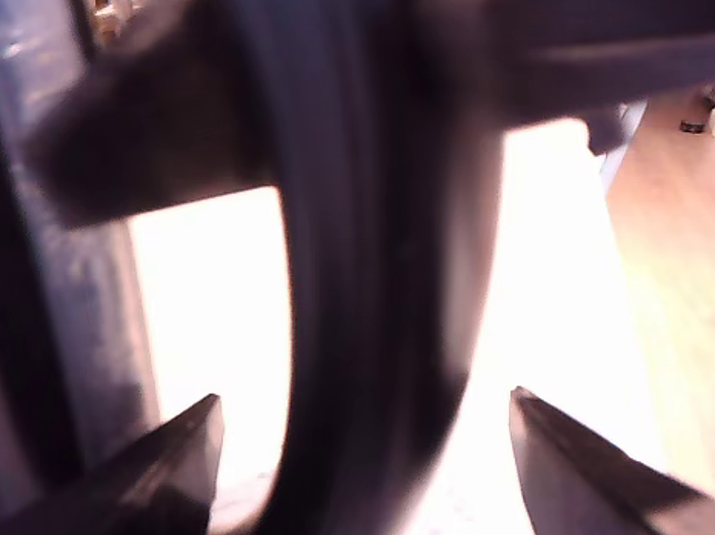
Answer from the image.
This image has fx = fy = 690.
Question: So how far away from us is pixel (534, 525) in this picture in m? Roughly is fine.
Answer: 0.12 m

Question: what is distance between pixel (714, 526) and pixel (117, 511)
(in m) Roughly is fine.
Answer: 0.07 m

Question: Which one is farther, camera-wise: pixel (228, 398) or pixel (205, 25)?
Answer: pixel (228, 398)

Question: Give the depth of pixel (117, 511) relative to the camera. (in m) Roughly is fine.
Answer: 0.09 m

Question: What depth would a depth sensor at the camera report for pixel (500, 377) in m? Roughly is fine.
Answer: 0.30 m

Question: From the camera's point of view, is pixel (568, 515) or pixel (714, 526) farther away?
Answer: pixel (568, 515)

